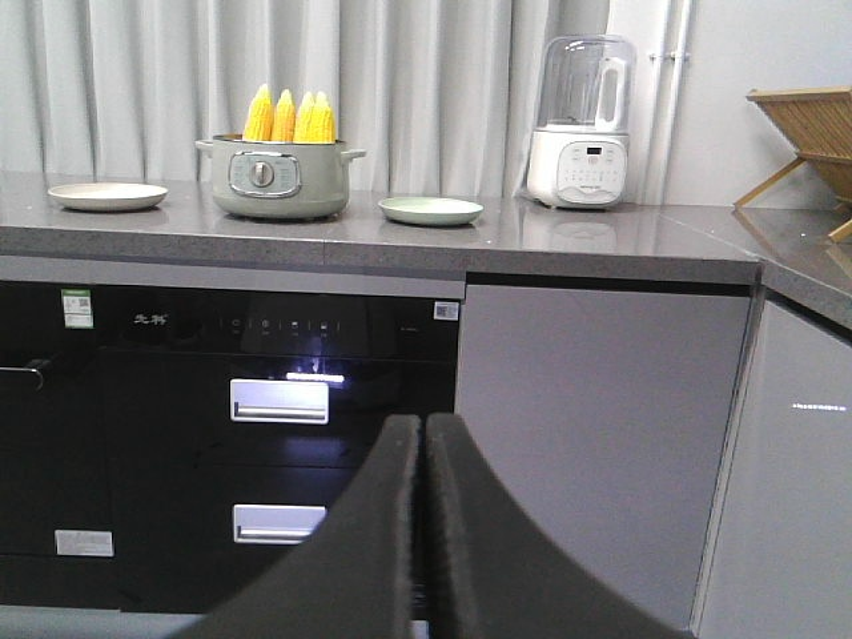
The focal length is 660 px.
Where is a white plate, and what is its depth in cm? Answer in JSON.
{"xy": [462, 213], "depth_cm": 117.4}
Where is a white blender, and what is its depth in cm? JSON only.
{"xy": [578, 153], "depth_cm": 141.1}
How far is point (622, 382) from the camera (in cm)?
111.0
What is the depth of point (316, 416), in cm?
112.5
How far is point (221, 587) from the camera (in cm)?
122.5
